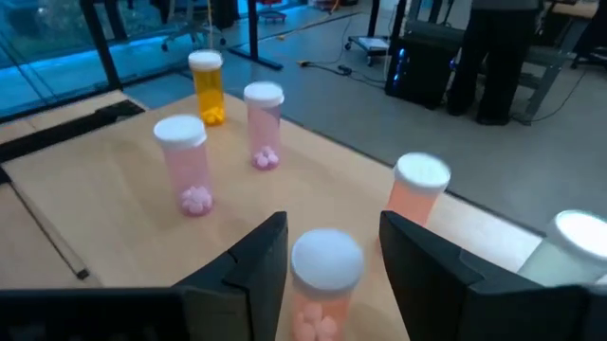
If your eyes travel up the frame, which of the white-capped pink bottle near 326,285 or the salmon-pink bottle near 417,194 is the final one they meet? the salmon-pink bottle
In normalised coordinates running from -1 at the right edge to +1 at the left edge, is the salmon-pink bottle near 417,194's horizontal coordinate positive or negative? negative
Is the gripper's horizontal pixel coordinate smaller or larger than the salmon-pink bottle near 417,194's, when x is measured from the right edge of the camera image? larger
